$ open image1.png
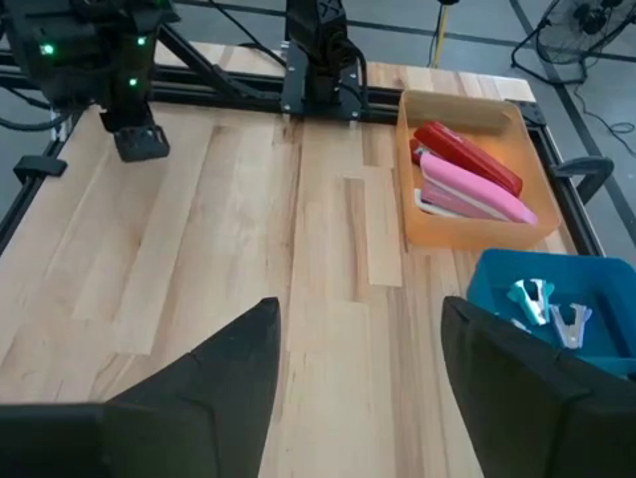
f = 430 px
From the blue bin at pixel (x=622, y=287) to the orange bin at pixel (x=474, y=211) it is 18.9 centimetres.
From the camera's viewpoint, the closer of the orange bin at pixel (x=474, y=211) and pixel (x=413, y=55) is the orange bin at pixel (x=474, y=211).
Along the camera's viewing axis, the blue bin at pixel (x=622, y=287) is 49.5 centimetres out.
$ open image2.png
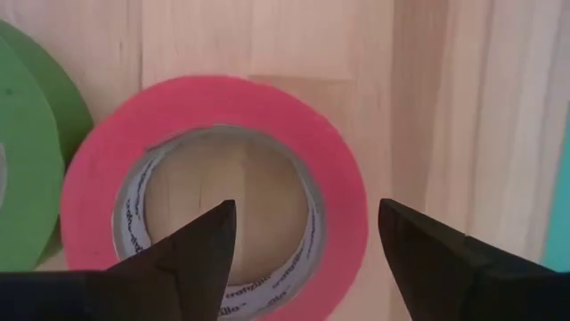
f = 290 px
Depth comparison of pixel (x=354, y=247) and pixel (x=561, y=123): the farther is pixel (x=561, y=123).
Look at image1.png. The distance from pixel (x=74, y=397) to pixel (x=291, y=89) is 52.1 centimetres.
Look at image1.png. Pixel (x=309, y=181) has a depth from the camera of 61.4 centimetres.
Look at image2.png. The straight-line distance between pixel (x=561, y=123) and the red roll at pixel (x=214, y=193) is 18.5 centimetres.
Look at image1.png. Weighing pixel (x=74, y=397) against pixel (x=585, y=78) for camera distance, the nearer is pixel (x=74, y=397).
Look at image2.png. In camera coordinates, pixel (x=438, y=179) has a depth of 14.9 centimetres.
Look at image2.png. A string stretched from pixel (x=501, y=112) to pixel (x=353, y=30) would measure 9.0 centimetres.
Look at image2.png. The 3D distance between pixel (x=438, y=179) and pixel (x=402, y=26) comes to 7.9 centimetres.
